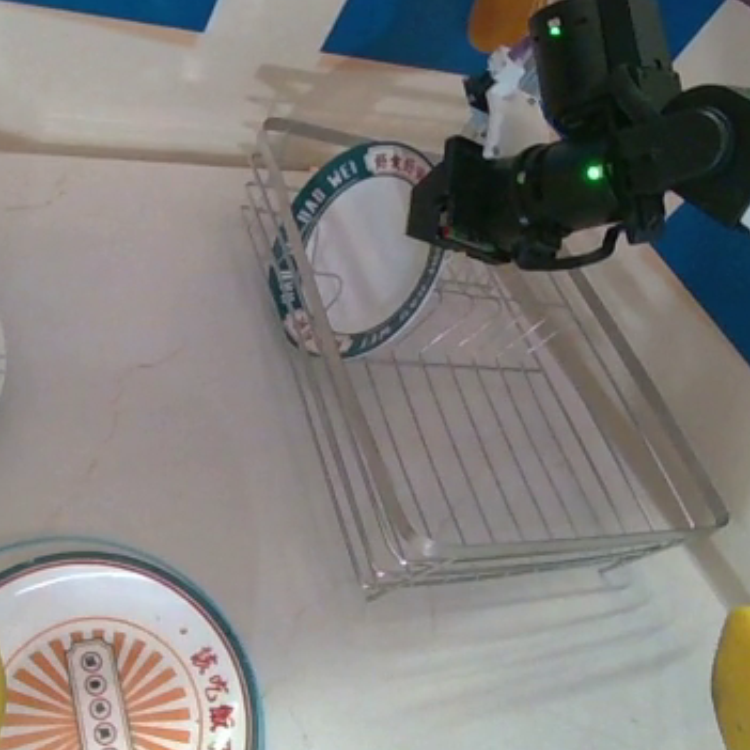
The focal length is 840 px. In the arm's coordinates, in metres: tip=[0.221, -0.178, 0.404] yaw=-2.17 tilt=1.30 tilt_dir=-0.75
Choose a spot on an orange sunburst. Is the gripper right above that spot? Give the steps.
Orange sunburst: at (97, 727)
Where the gripper would land: below the picture
Offset right in the picture ~ 0.044 m
Offset up in the picture ~ 0.136 m
Picture right, in the arm's axes = (cos(yaw), sin(yaw)) = (cos(-2.17), sin(-2.17)) = (-0.564, -0.826)
Picture up, in the arm's axes = (-sin(yaw), cos(yaw)) = (0.826, -0.564)
Move = offset right * picture right + offset up * picture up = 0.044 * (-0.564, -0.826) + 0.136 * (0.826, -0.564) = (0.088, -0.113) m
New position = tip + move = (0.221, -0.178) + (0.088, -0.113) = (0.309, -0.291) m
Distance to move = sqrt(0.088**2 + (-0.113)**2) = 0.143 m
Lined up (within 0.02 m)? 0.143 >= 0.02, so no
